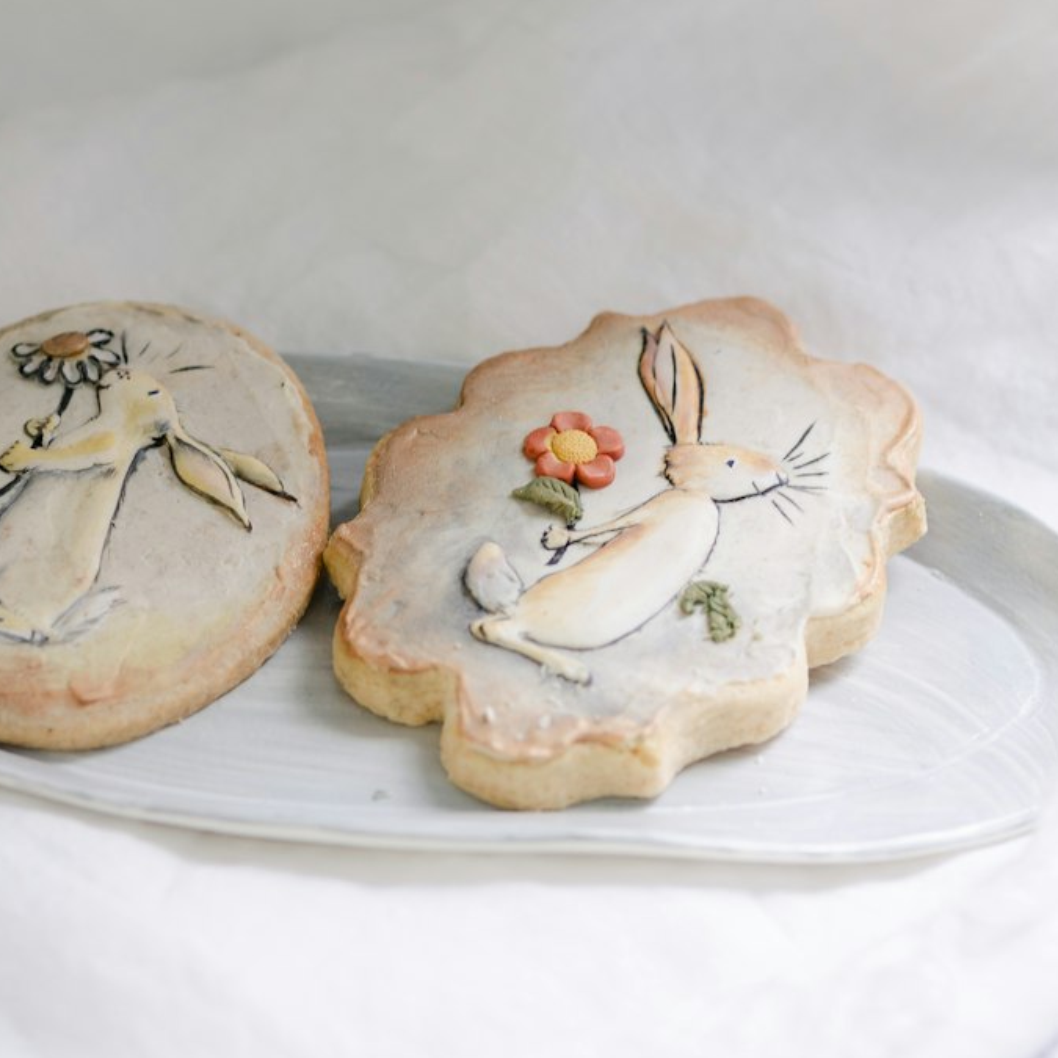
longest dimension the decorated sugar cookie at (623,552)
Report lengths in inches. 3.6 in
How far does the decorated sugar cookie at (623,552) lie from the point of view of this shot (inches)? 17.6 in
